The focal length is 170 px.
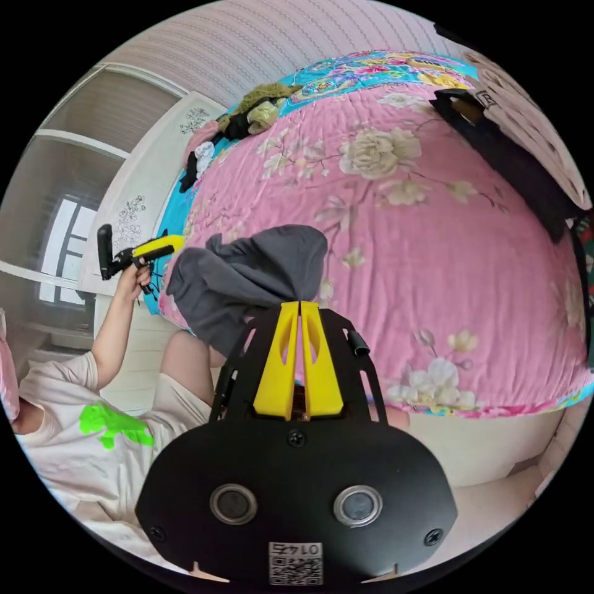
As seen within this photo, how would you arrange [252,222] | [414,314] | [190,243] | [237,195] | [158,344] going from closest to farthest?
1. [414,314]
2. [252,222]
3. [237,195]
4. [190,243]
5. [158,344]

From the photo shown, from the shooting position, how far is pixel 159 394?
0.335 metres

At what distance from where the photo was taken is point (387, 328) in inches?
7.14

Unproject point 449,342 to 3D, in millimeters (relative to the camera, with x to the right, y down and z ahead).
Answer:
(164, 43, 140)

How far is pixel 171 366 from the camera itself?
399 mm

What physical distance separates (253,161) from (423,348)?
561 millimetres

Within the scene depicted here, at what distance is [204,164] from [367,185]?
876 millimetres

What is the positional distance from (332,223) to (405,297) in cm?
14.7

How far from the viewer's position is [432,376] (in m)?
0.147

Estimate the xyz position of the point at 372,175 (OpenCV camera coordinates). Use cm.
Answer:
(11.7, -19.8, 21.3)

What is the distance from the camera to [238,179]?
40.1cm

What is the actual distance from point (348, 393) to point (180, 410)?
463mm

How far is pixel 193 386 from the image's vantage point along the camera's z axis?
393 millimetres

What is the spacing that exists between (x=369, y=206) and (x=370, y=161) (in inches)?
4.07

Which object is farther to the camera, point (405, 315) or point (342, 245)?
point (342, 245)

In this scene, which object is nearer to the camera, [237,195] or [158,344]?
[237,195]

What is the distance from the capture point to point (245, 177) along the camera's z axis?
38.4 centimetres

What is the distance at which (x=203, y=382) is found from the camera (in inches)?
16.77

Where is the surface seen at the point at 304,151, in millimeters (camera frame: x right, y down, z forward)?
(16, -336, 301)

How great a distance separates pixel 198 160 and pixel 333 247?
0.927 metres

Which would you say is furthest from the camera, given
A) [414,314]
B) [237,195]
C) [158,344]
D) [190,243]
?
[158,344]

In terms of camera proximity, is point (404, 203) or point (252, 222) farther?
point (252, 222)

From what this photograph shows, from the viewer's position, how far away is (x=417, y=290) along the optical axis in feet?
0.545
